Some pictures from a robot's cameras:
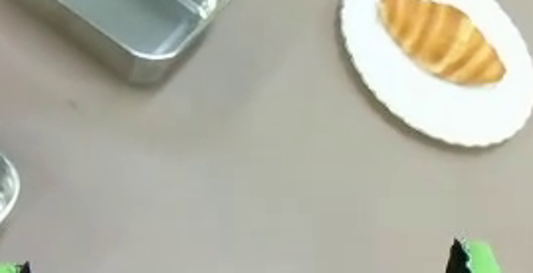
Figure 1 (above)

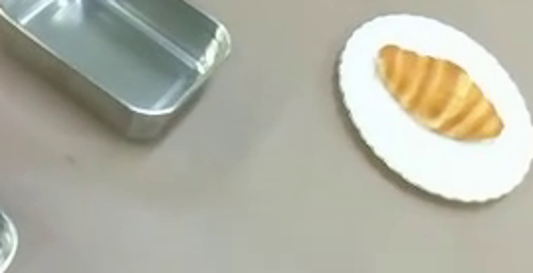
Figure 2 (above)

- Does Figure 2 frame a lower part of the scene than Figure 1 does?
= no
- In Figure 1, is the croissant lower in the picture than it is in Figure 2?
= no
